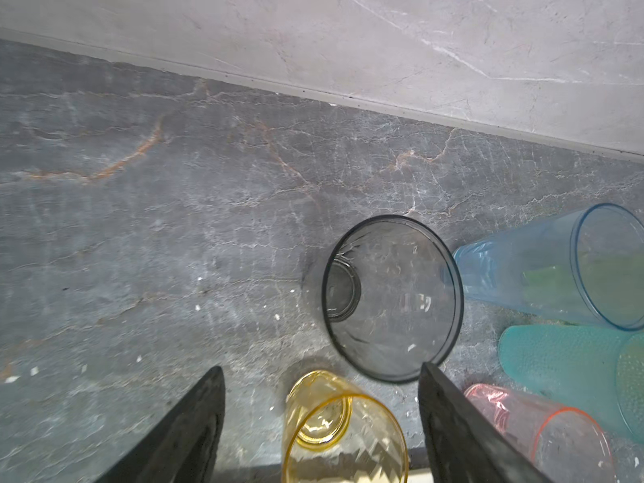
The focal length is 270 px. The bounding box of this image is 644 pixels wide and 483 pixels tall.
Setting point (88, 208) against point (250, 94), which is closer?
point (88, 208)

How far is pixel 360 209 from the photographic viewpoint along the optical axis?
29.9cm

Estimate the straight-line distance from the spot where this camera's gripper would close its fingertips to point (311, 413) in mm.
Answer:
96

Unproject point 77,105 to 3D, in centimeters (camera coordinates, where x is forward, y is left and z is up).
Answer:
(24.8, 22.8, 11.9)

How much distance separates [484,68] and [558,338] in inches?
10.57

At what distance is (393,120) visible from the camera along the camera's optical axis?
0.324 meters

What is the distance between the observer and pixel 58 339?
0.735 ft

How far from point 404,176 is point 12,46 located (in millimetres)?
401

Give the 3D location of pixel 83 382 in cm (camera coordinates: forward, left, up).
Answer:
(22.4, 19.2, -10.5)

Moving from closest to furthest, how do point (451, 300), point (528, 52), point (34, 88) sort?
point (451, 300) < point (34, 88) < point (528, 52)

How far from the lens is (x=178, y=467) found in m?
0.070

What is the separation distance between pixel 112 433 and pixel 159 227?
0.159 m

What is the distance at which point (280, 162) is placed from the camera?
0.285 meters

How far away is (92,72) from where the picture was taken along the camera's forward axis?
254mm

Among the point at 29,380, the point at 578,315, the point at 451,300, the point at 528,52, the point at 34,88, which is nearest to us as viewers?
the point at 451,300

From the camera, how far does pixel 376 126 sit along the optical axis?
0.318 metres

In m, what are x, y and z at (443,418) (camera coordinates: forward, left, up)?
(0.077, -0.034, -0.046)

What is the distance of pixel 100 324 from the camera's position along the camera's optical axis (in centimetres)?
23.1

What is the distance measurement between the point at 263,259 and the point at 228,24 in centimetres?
21.0

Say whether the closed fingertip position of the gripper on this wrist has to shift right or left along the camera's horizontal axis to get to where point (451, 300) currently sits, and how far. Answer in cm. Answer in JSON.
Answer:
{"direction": "right", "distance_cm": 7.6}

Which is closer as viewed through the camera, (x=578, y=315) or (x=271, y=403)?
(x=578, y=315)

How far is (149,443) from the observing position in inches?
2.59

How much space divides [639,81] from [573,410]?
13.49 inches

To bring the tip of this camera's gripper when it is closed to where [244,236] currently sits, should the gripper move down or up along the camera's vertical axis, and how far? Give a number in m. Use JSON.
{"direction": "up", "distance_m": 0.052}

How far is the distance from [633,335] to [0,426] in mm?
495

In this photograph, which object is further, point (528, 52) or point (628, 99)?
point (628, 99)

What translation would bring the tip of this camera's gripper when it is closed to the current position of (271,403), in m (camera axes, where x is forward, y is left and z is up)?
(0.158, 0.046, -0.092)
